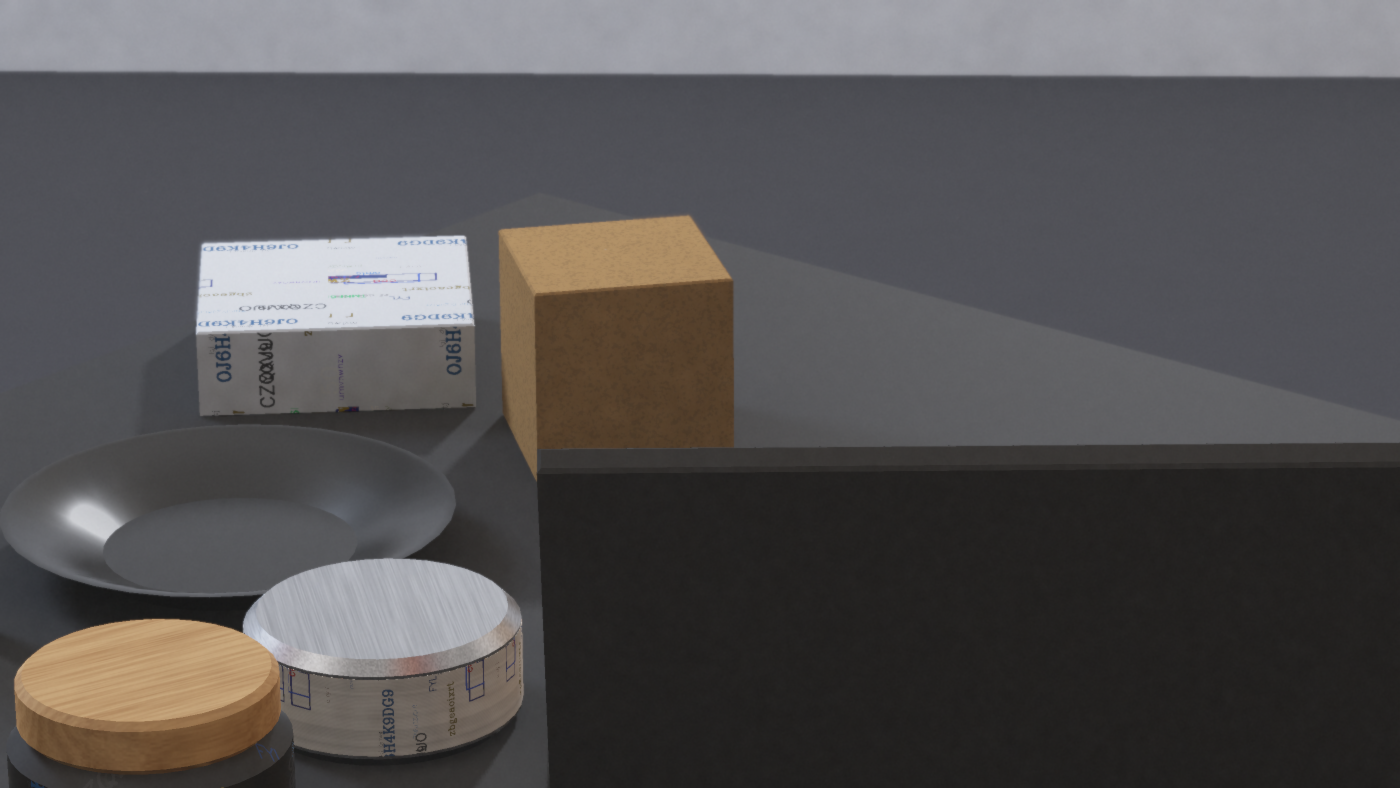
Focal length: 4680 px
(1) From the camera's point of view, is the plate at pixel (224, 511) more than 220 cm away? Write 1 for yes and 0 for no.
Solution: 0
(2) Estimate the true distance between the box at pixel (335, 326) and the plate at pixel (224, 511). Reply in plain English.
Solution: It's about 11 cm.
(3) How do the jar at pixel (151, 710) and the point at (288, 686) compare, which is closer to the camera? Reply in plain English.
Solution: Looks like the jar at pixel (151, 710).
